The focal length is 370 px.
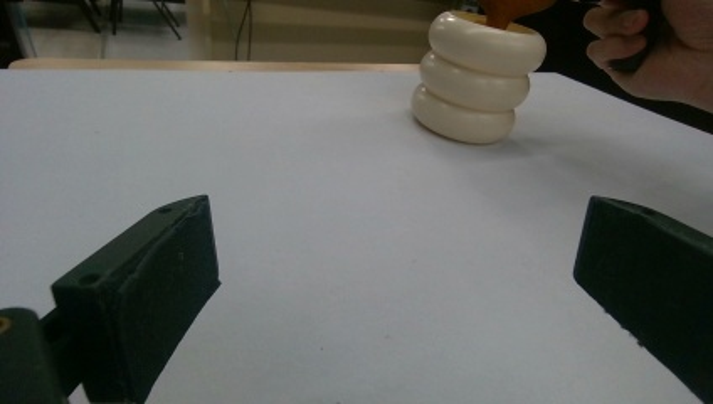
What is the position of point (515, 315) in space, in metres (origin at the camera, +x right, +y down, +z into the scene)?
(0.080, 0.057, 0.184)

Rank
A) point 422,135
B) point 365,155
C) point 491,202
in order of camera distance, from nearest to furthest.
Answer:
1. point 491,202
2. point 365,155
3. point 422,135

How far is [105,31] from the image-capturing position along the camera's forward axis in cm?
267.2

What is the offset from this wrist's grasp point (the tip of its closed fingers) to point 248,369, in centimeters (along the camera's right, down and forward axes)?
(-5.2, 6.2, 2.9)

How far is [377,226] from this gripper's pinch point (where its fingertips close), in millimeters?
113

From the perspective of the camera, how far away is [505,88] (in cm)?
31.4

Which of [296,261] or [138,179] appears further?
[138,179]

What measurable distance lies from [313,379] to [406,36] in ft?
5.67

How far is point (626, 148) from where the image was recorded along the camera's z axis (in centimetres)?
41.2

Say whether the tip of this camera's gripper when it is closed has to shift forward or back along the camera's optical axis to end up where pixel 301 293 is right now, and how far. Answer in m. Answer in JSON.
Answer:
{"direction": "forward", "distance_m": 0.062}

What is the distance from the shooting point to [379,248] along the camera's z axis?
208 millimetres

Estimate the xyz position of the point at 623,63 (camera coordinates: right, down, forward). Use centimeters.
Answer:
(21.6, -11.3, 29.3)

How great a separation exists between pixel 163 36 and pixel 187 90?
291.9cm

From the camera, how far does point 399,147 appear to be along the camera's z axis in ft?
1.03

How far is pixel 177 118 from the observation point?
0.957 feet

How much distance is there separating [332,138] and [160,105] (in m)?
0.15

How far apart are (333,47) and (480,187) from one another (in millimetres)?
1474

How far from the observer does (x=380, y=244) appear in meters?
0.21

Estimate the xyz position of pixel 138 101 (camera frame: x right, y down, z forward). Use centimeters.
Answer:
(-18.4, -8.5, 30.6)

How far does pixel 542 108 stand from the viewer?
0.48m

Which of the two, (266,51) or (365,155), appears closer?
(365,155)

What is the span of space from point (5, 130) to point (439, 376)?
1.001 ft

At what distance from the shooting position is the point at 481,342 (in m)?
0.17

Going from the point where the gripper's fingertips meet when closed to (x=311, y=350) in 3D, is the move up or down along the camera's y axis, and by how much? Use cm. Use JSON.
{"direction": "down", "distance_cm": 5.9}

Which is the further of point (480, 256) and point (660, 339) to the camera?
point (480, 256)

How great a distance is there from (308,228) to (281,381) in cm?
9.1

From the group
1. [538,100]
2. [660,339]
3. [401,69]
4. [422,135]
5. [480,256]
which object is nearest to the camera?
[660,339]
